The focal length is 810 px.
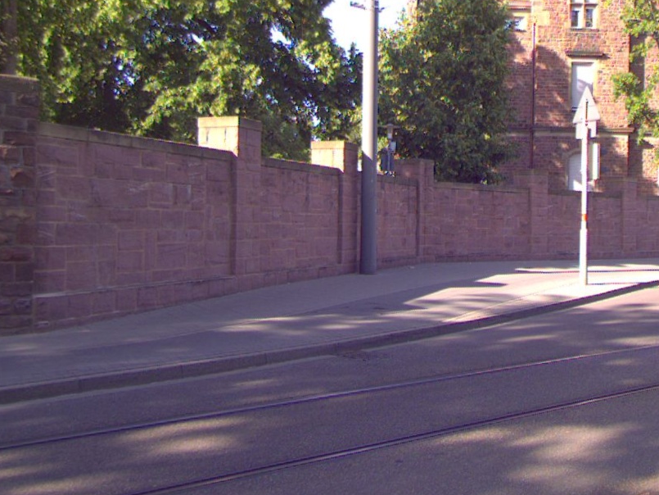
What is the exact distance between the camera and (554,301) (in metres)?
13.7

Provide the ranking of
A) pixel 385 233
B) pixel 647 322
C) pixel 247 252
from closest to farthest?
pixel 647 322
pixel 247 252
pixel 385 233

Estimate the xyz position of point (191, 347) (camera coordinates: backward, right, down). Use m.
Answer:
(-8.32, -1.39, 0.97)

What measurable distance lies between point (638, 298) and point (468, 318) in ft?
14.5

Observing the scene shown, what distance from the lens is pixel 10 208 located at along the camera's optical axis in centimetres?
917

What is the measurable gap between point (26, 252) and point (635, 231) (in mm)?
23142

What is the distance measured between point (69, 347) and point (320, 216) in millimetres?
8392

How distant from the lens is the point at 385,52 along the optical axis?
88.7 feet

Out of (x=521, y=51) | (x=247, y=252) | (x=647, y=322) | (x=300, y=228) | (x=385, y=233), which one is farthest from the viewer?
(x=521, y=51)

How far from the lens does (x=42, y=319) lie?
30.8 feet

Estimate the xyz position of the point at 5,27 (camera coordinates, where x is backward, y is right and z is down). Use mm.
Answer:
(-17886, -7065, -4633)

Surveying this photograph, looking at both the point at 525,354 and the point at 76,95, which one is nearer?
the point at 525,354

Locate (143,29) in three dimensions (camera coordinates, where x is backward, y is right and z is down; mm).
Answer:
(-38813, -8876, -10046)

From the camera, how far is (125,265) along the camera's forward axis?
427 inches

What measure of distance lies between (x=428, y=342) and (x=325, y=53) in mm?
24026

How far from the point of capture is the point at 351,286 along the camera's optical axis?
13.6 metres

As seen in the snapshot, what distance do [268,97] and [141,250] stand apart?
73.8 ft

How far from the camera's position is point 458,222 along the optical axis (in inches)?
879

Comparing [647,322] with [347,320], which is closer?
[347,320]

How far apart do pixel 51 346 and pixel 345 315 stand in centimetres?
379

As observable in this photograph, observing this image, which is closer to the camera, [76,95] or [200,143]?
[200,143]

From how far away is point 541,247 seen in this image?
24454 millimetres

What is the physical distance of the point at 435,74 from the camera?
25741mm
